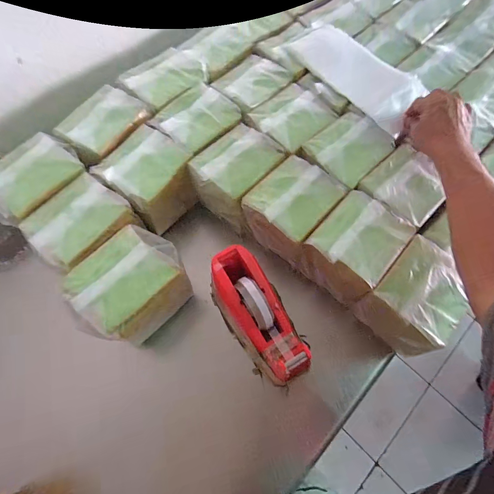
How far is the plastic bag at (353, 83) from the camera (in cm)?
57.9
